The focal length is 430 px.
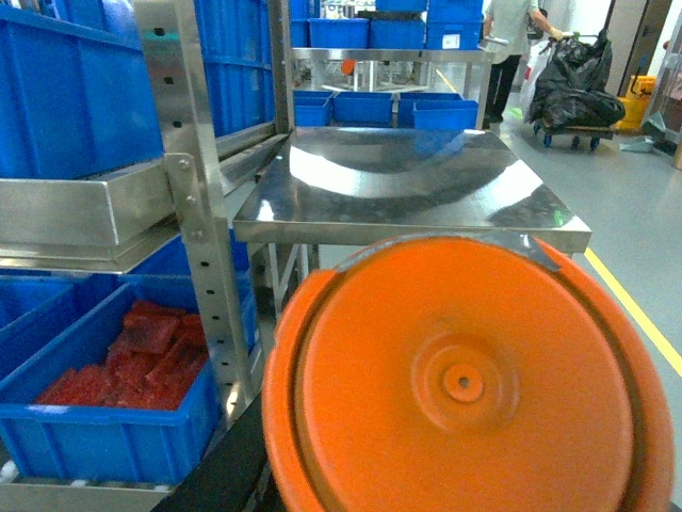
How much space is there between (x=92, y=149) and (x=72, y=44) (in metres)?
0.118

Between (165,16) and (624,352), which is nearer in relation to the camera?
(624,352)

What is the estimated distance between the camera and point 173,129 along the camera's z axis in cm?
51.4

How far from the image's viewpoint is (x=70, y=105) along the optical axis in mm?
490

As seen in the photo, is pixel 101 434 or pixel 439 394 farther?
pixel 101 434

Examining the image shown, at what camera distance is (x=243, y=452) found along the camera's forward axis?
0.236 ft

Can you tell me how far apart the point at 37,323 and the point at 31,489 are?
1.307 ft

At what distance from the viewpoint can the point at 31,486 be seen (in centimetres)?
72.2

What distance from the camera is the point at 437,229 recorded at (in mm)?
650

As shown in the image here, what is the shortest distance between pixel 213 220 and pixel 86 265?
0.167 metres

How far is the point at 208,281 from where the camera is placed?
0.631 metres

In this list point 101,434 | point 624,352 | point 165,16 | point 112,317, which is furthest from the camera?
point 112,317

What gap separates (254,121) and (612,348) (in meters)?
1.114

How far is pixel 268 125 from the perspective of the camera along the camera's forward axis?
108.9cm

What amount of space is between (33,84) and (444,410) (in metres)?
0.540

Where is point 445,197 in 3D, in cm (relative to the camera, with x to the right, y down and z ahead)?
(17.1, -12.0, 75.6)

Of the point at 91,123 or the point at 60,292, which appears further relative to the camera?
the point at 60,292

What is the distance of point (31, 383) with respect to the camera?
0.783 meters

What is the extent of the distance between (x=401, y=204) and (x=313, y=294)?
2.183 ft

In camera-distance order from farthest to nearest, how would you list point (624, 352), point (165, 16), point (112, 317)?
point (112, 317)
point (165, 16)
point (624, 352)

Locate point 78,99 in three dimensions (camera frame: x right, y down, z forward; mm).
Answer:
(-320, -196, 501)

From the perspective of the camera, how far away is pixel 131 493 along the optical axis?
0.717 meters

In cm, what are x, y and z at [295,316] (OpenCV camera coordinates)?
(-0.9, 0.9, 7.5)
